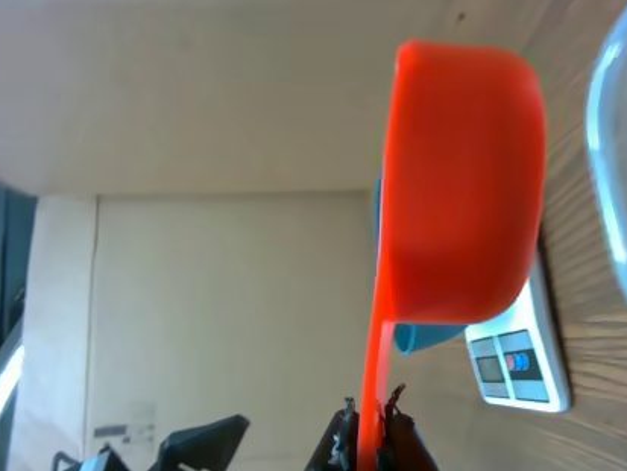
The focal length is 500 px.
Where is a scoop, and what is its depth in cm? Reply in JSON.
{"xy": [465, 139], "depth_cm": 9.0}
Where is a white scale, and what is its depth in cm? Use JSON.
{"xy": [512, 342], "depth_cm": 39.9}
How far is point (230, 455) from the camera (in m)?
0.486
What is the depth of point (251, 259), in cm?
118.0
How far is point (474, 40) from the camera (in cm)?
48.5
